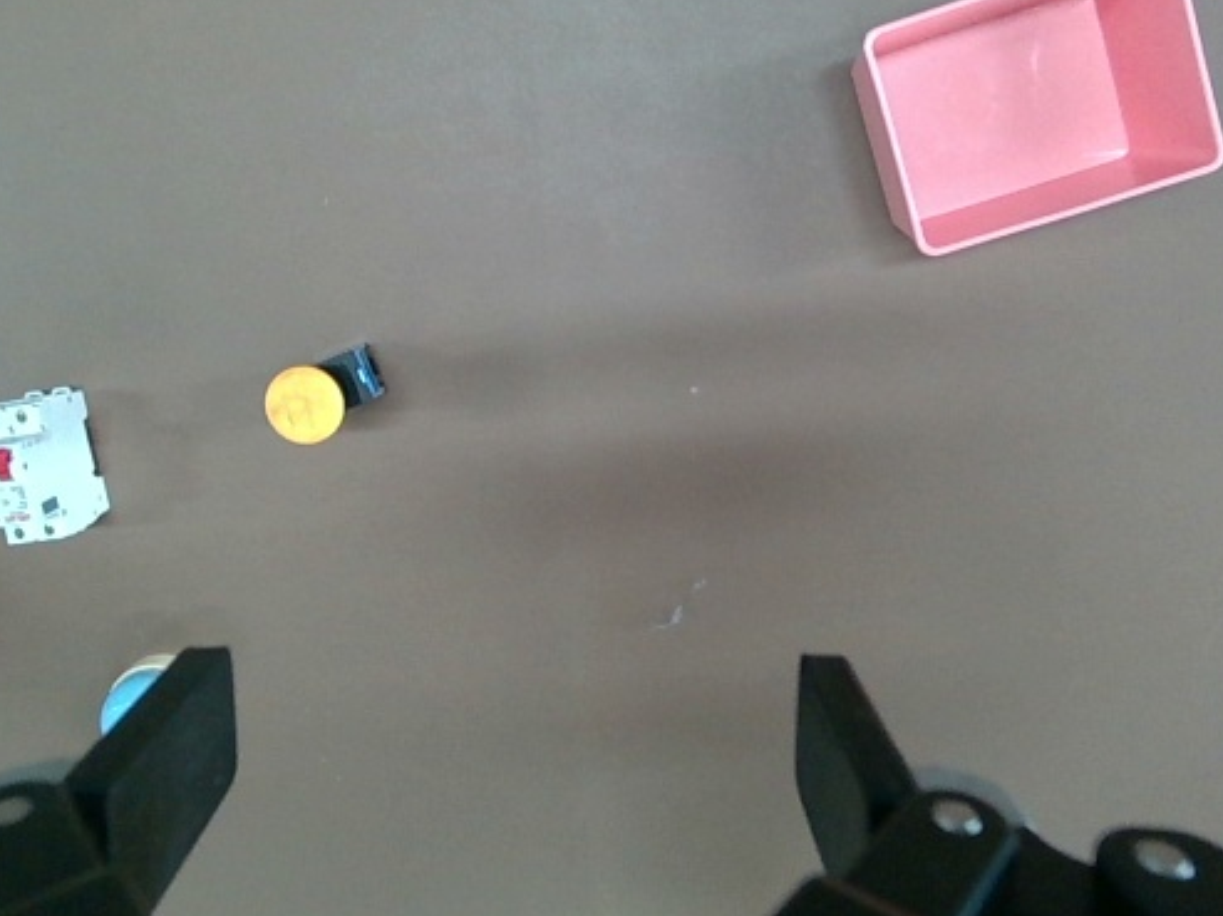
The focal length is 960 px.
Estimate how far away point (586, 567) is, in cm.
55.7
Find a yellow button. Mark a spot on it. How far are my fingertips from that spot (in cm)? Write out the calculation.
Where the fingertips would meet: at (526, 678), depth: about 16.4 cm
Yellow button: at (303, 400), depth: about 47.0 cm
Forward = object depth - fingertip depth = 47.0 - 16.4 = 30.6 cm
Right of the fingertips: about -12.9 cm
Down from the fingertips: about -2.5 cm
Total distance = sqrt(forward^2 + right^2 + down^2) = sqrt(30.6^2 + (-12.9)^2 + (-2.5)^2) = 33.3 cm
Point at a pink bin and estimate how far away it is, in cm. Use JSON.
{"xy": [1043, 100], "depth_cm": 50.2}
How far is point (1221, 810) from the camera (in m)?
0.558
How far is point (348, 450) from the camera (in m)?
0.554
